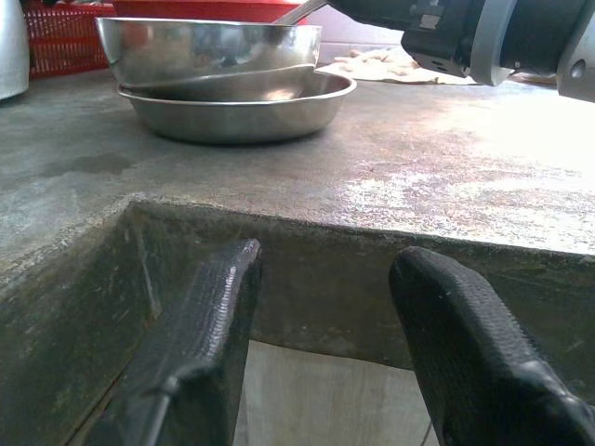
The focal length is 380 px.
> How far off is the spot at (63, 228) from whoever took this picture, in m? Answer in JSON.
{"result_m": 0.15}
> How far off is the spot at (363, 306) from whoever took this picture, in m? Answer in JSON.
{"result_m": 0.17}
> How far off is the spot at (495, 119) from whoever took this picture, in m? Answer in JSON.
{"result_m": 0.33}
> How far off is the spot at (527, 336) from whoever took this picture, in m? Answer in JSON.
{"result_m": 0.06}
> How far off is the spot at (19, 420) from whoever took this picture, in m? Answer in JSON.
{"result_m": 0.13}
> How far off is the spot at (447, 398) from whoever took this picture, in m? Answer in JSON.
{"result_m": 0.07}
